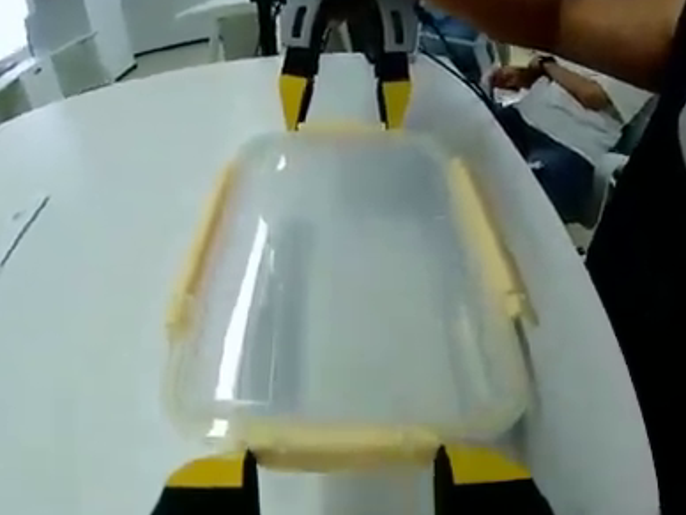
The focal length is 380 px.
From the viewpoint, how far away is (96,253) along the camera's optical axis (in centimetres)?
28.0

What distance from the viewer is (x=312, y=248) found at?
0.903ft

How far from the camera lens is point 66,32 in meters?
2.474

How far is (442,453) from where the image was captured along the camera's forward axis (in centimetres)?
9.5

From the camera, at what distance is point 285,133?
0.245m

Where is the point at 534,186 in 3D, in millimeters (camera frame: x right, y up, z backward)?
(190, 72, -332)

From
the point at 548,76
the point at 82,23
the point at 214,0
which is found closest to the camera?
the point at 548,76

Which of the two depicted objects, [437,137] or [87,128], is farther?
[87,128]

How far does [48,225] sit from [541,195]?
1.692 feet

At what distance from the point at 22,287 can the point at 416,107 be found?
1.630 ft

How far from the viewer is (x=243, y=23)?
2.093m

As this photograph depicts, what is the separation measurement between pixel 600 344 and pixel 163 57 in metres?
4.667

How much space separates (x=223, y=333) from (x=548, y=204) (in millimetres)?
301

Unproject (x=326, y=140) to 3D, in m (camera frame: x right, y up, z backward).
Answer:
(-0.011, 0.079, -0.245)

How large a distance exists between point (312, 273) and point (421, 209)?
11.1 centimetres

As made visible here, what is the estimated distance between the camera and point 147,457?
0.541ft

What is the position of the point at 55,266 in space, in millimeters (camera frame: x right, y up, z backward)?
(-266, -4, -271)

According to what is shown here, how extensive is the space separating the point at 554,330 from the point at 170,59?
173.56 inches

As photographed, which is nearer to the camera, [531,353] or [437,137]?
[531,353]

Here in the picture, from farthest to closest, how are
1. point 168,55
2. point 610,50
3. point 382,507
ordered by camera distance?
point 168,55 > point 610,50 > point 382,507

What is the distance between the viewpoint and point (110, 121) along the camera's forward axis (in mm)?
498

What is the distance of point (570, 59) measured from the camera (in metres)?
0.354

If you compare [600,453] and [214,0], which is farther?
[214,0]
